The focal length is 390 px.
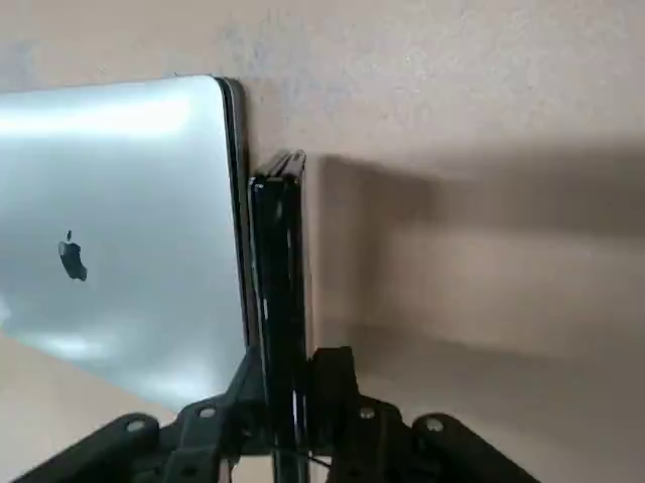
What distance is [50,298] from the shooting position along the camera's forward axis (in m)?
0.303

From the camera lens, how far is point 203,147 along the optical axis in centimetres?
18.8

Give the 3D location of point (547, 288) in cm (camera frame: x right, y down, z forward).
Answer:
(8.2, 1.6, 14.3)

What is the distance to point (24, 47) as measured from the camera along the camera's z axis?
0.806ft

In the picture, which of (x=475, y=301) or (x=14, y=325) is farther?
(x=14, y=325)

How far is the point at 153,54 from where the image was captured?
20.0 centimetres

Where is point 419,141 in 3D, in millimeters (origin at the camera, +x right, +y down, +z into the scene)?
(36, -40, 150)

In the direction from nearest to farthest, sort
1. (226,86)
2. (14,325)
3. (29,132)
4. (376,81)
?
(376,81) → (226,86) → (29,132) → (14,325)

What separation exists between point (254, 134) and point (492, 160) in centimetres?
10.6

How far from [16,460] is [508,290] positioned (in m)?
0.575

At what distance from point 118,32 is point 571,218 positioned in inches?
9.20

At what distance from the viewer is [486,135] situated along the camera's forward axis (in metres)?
0.139

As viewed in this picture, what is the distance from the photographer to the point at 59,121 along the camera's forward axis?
0.778ft

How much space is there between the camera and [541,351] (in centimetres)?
15.0

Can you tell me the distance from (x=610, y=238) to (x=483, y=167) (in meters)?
0.048

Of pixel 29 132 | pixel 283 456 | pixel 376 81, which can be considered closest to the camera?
pixel 283 456

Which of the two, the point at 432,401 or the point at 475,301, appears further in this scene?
the point at 432,401

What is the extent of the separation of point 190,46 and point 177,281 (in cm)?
12.5

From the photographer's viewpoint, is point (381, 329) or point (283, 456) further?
point (381, 329)

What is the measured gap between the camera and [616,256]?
0.131 metres

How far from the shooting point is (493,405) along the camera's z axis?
16.5cm

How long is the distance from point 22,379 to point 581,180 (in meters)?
0.487

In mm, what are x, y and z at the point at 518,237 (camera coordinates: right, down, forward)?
(71, -3, 143)
